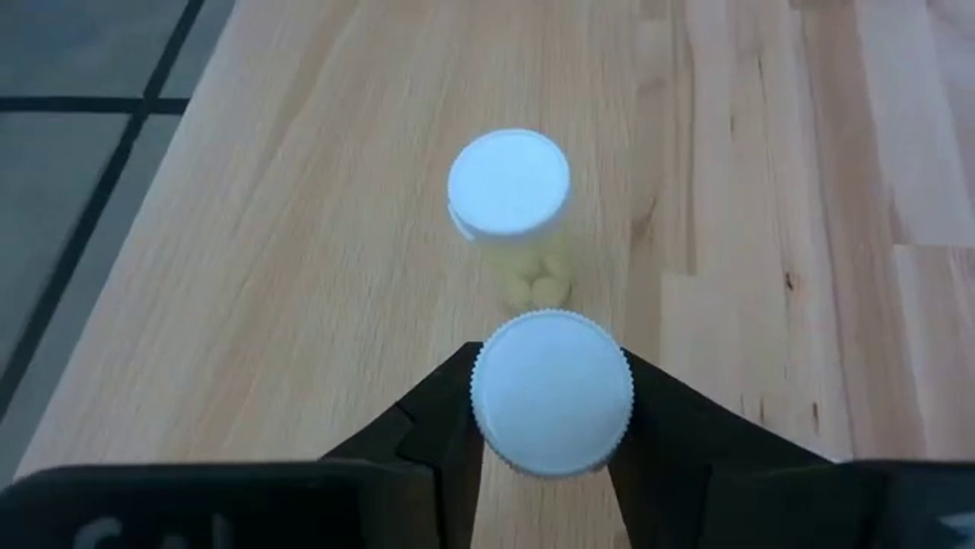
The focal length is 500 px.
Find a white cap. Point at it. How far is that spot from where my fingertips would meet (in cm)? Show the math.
Where the fingertips would meet: at (538, 366), depth ≈ 11.0 cm
White cap: at (550, 380), depth ≈ 7.6 cm
Ahead = object depth - fingertip depth = 7.6 - 11.0 = -3.4 cm
Right of the fingertips ≈ -0.1 cm
Down from the fingertips ≈ -0.4 cm
Distance = sqrt(ahead^2 + right^2 + down^2) = sqrt((-3.4)^2 + (-0.1)^2 + (-0.4)^2) = 3.4 cm
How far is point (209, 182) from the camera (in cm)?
19.7
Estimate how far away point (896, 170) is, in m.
0.31
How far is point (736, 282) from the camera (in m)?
0.30
